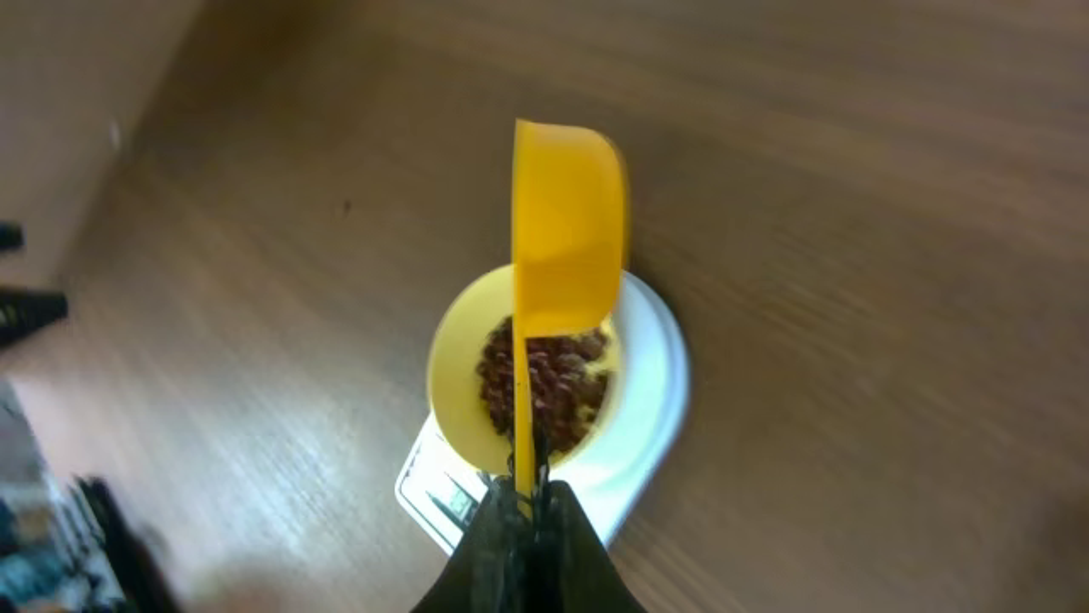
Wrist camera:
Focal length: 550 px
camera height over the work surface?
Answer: 34.8cm
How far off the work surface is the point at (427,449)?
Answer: 2.1cm
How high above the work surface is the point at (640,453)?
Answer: 3.3cm
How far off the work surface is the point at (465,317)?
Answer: 7.7cm
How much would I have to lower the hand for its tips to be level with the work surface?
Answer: 25.8cm
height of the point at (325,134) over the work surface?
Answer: 0.0cm
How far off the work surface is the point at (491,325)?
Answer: 6.0cm
